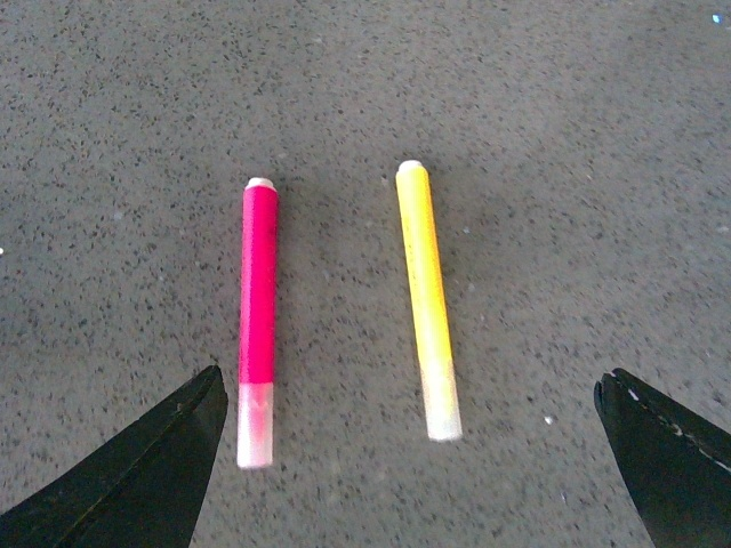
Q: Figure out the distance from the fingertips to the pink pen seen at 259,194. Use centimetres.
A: 14.0 cm
